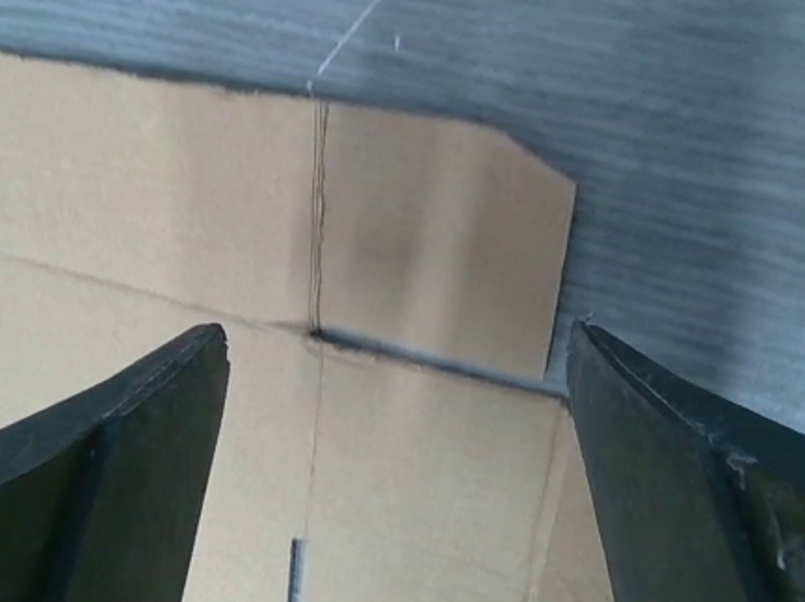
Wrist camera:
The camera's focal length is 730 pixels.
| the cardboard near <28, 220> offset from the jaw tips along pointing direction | 6cm |
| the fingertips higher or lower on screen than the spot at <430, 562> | higher |
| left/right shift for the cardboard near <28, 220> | 11cm left |
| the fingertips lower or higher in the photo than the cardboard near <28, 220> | lower |
